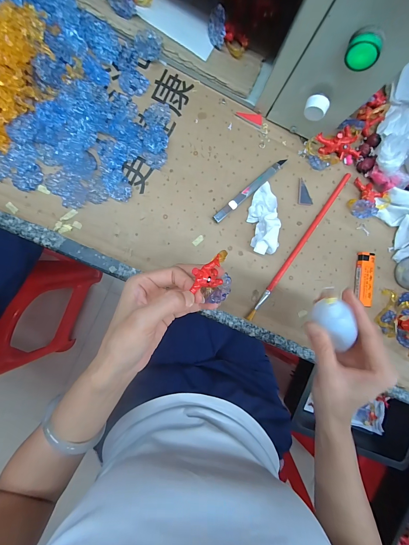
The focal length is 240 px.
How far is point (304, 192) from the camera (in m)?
0.350
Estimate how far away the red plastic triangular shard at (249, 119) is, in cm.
34.4
